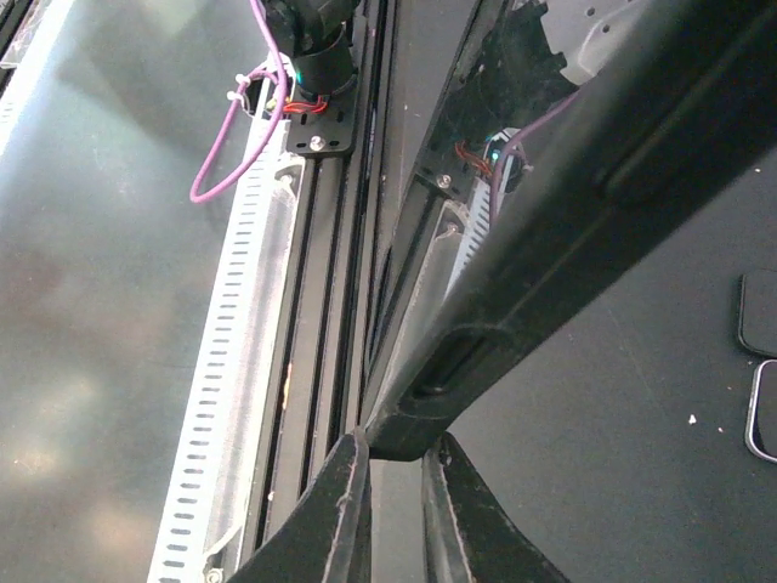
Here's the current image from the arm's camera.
The distance from the gripper fingertips to the phone @ (761, 412) is what? Use centimetres. A rough figure will do. Reply in plain English. -> Looks like 35 cm.
